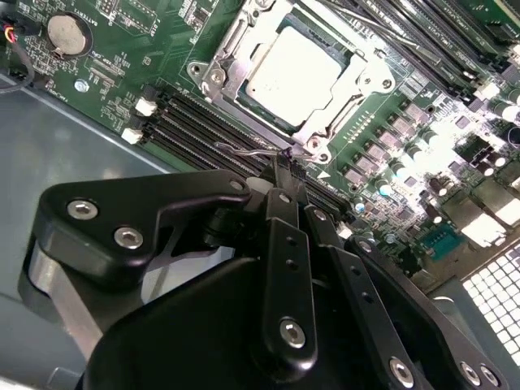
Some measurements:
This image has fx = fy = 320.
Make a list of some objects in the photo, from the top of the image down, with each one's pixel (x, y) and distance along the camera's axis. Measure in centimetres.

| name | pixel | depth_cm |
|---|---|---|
| black memory slot | [445, 38] | 16.7 |
| black memory slot | [474, 52] | 16.9 |
| black memory slot | [426, 68] | 17.6 |
| black memory slot | [452, 69] | 17.4 |
| cylindrical capacitor | [514, 95] | 18.0 |
| cylindrical capacitor | [509, 113] | 18.0 |
| cylindrical capacitor | [431, 138] | 19.0 |
| green motherboard | [403, 153] | 20.4 |
| cylindrical capacitor | [418, 155] | 19.5 |
| cylindrical capacitor | [496, 158] | 19.2 |
| cylindrical capacitor | [483, 167] | 19.7 |
| cylindrical capacitor | [399, 169] | 20.1 |
| cylindrical capacitor | [382, 185] | 20.8 |
| cylindrical capacitor | [436, 186] | 20.7 |
| cylindrical capacitor | [358, 203] | 21.5 |
| cylindrical capacitor | [431, 212] | 22.0 |
| cylindrical capacitor | [391, 238] | 23.5 |

